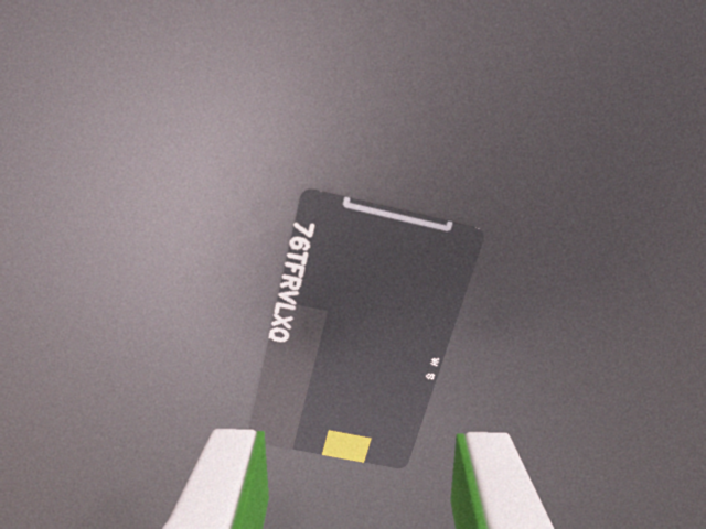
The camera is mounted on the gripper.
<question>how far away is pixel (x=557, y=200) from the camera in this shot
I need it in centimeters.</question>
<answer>Estimated at 16.2cm.</answer>
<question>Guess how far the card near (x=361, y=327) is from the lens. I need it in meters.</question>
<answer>Depth: 0.172m.</answer>
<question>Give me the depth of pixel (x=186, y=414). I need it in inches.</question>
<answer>Estimated at 7.2in.</answer>
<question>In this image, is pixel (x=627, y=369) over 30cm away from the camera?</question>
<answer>No.</answer>
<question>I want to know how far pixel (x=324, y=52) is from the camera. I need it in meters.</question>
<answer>That's 0.146m.</answer>
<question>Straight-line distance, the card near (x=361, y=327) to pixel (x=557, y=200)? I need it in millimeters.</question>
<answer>They're about 68mm apart.</answer>
